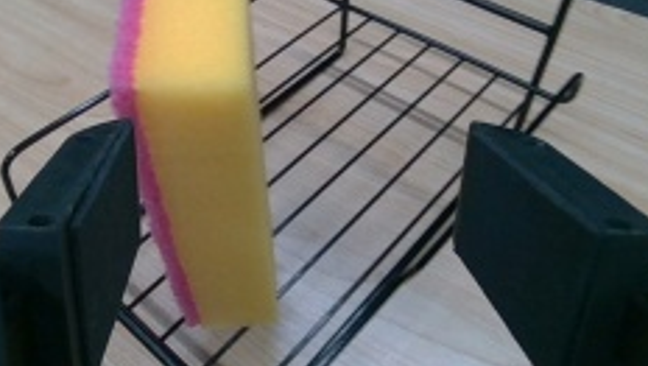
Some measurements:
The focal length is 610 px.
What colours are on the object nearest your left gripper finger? Yellow and pink
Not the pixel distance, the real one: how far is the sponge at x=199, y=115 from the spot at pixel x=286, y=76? Around 21.8 cm
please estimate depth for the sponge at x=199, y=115 Around 12.4 cm
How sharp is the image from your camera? The image is somewhat soft and low in resolution, but the main objects are still easy to make out.
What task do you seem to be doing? I seem to be placing a sponge on a wire rack or picking it up from there.
